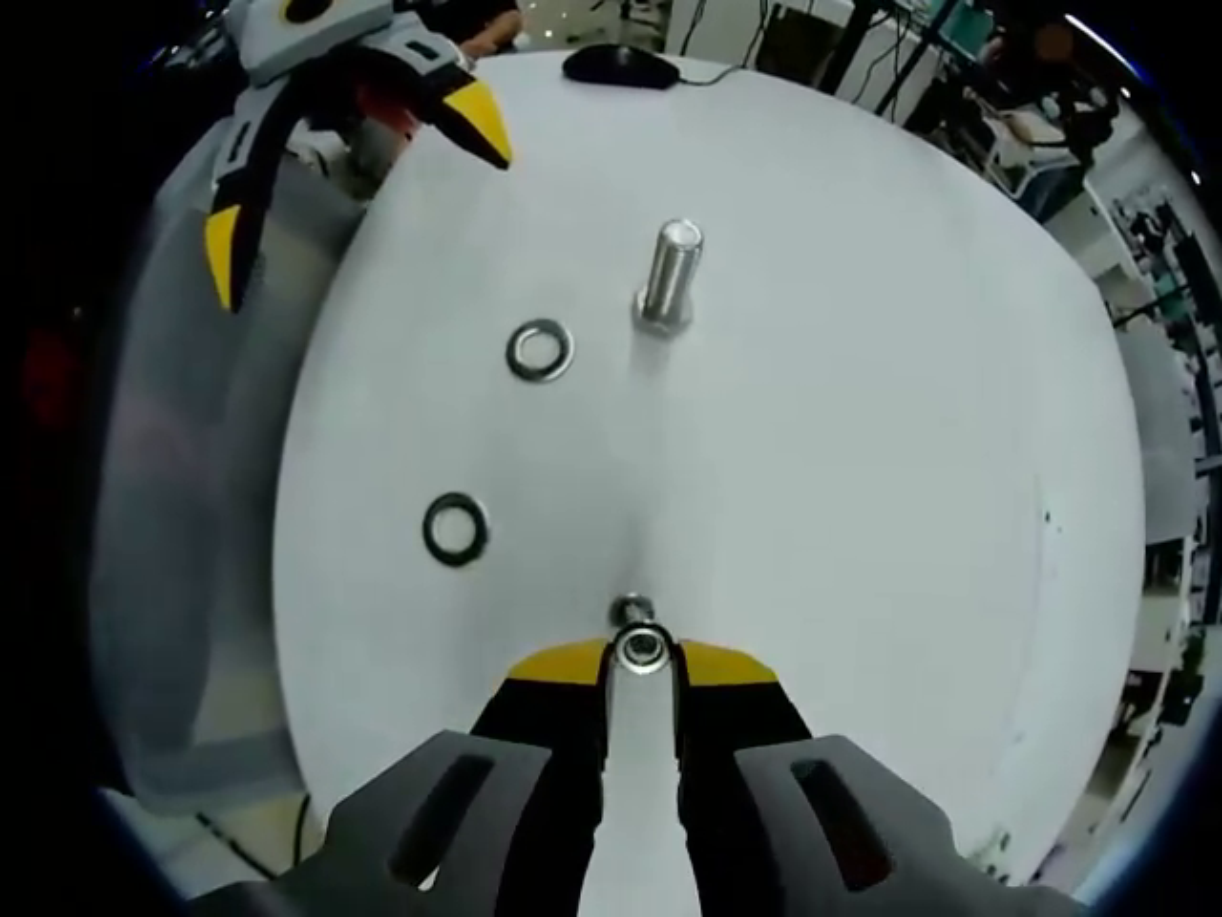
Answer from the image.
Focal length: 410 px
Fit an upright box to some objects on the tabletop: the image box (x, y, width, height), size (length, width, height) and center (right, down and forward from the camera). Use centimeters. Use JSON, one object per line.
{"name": "silver metal bolt", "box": [634, 220, 69, 116], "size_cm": [2.5, 2.1, 6.6], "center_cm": [2.6, -7.9, 17.3]}

